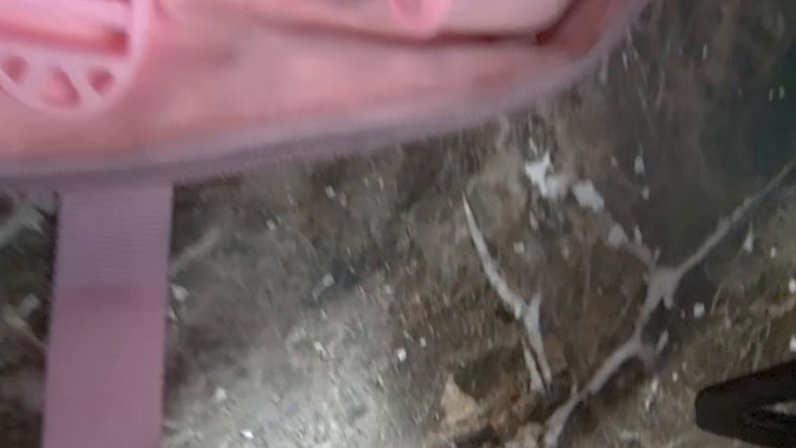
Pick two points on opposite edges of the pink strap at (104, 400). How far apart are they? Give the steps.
True span ≈ 2.5 cm
Edges: (45, 399), (161, 402)
Span in pixels = √((161 - 45)² + (402 - 399)²) = 116 px
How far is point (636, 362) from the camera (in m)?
0.238
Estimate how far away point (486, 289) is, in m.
0.202
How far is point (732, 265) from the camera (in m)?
0.260
